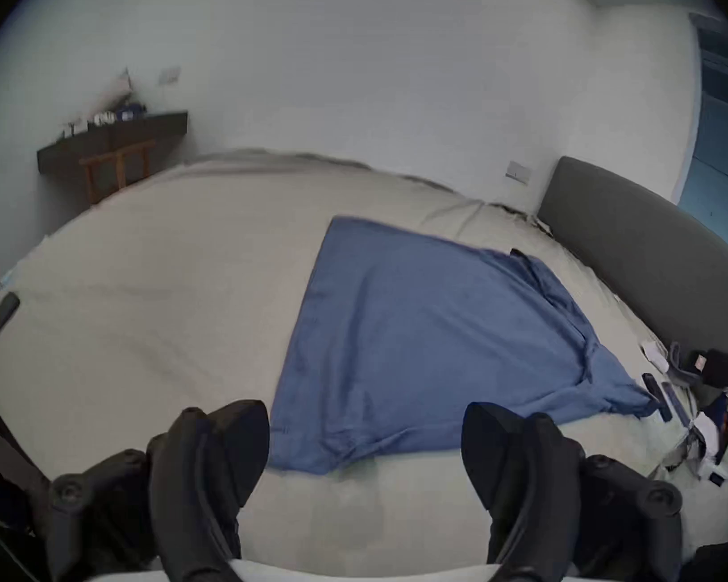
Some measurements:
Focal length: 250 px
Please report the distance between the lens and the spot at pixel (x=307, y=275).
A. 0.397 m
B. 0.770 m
A. 0.397 m

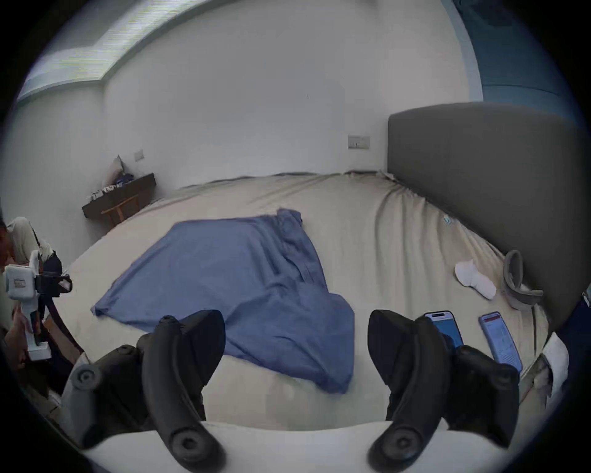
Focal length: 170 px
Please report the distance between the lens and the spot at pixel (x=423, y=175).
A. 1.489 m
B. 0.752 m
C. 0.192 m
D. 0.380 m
B. 0.752 m

